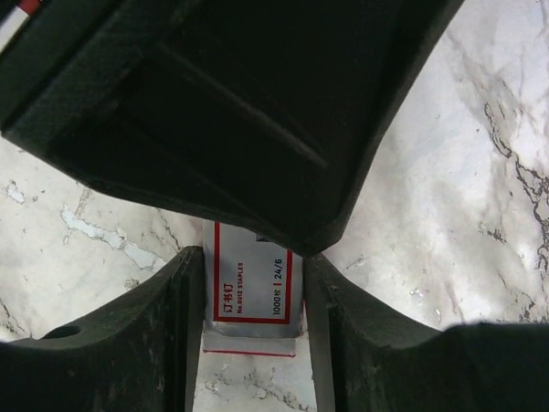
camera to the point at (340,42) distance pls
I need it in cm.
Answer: Approximately 6.2 cm.
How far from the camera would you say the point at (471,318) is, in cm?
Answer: Approximately 15.4 cm.
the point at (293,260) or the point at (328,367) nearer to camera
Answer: The point at (328,367).
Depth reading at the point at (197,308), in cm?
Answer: Approximately 12.7 cm.
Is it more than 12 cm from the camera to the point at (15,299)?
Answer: Yes.
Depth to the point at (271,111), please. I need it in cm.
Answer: Approximately 6.6 cm.
